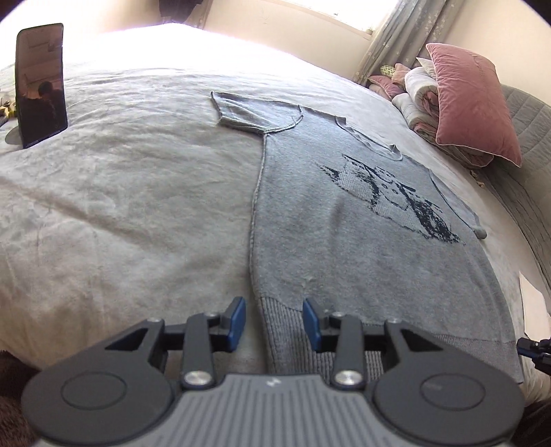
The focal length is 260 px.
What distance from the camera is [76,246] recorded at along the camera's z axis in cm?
14.4

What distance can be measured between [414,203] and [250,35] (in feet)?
8.15

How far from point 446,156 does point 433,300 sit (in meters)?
1.00

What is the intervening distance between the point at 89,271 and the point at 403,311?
0.26 m

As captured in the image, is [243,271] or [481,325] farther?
[481,325]

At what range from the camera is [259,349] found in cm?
14.7

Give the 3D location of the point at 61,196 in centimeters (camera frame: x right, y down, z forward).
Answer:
(-18.3, -4.0, 16.3)

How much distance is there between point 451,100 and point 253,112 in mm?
890

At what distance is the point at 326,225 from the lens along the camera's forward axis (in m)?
0.25

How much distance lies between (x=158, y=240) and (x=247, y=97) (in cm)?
38.8

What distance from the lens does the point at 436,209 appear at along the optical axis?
0.40 meters

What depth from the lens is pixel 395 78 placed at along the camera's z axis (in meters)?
1.49

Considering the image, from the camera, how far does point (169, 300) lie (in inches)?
5.91

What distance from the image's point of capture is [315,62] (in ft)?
6.57

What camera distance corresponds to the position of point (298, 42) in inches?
74.47

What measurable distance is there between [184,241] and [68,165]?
157 mm

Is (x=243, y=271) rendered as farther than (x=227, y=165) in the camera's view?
No

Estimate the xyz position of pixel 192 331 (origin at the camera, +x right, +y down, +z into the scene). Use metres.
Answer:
(-0.029, 0.032, 0.086)

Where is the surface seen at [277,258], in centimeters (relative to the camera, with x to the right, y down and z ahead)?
(0.3, 1.3, 20.1)

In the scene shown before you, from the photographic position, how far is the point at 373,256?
0.808ft

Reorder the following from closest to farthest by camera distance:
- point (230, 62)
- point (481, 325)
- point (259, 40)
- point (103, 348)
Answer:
point (103, 348)
point (481, 325)
point (230, 62)
point (259, 40)

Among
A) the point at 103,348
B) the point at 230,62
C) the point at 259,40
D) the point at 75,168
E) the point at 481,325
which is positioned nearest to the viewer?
the point at 103,348

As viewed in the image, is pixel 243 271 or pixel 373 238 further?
pixel 373 238
